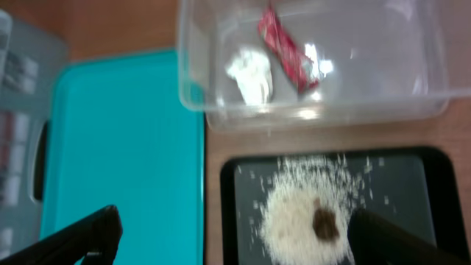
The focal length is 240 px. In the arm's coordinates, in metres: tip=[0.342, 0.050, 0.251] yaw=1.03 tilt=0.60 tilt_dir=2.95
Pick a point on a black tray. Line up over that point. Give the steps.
Black tray: pixel (424, 209)
Going straight down, the gripper lands at: (275, 179)
Gap right in the picture ≈ 0.182 m
Gap up in the picture ≈ -0.034 m
Picture right, in the arm's axes = (cos(yaw), sin(yaw)) = (cos(1.03), sin(1.03)) = (0.515, 0.857)
Picture up, in the arm's axes = (-sin(yaw), cos(yaw)) = (-0.857, 0.515)
Move = gap right × picture right + gap up × picture up = 0.182 × (0.515, 0.857) + (-0.034) × (-0.857, 0.515) = (0.123, 0.138) m
Goal = tip + move = (0.342, 0.050) + (0.123, 0.138) = (0.465, 0.188) m
Length of the move = √(0.123² + 0.138²) = 0.185 m
Lined up before the move (within 0.02 m)? 0.185 ≥ 0.02, so no
